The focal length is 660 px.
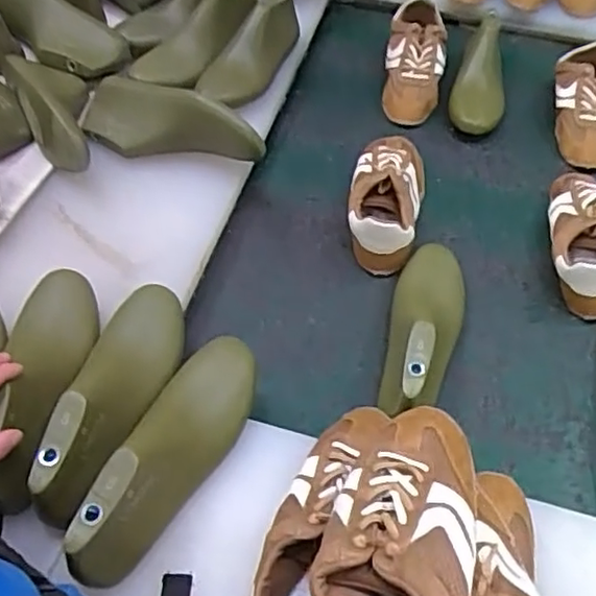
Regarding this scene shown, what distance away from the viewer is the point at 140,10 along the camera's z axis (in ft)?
3.27

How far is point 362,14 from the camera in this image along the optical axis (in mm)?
1140

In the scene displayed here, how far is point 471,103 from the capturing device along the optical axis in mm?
963

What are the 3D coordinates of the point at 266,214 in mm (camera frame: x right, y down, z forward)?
(-41, -109, 862)

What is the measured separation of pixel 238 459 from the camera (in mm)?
630

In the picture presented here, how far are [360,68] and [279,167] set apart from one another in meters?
0.26

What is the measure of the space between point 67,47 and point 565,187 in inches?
27.39

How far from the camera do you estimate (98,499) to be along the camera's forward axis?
0.51m

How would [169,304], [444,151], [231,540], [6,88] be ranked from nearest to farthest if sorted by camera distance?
[231,540]
[169,304]
[6,88]
[444,151]

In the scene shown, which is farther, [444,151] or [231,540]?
[444,151]

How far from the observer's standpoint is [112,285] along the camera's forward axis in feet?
2.43

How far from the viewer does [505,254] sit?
848mm

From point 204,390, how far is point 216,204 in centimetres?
27.7

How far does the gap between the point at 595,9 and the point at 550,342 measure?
66.1 cm

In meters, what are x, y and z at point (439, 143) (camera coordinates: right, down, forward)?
(0.209, -0.228, 0.973)

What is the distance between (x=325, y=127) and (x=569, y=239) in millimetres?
388

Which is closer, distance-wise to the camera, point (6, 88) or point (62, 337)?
point (62, 337)

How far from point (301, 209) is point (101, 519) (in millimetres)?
494

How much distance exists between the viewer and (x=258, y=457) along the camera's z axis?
0.63m

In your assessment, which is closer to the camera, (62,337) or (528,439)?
(62,337)

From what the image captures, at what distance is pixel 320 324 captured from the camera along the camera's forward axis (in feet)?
2.55

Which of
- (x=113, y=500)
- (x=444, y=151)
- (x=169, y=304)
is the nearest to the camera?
(x=113, y=500)

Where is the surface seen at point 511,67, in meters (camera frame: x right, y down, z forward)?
(0.351, -0.379, 1.083)
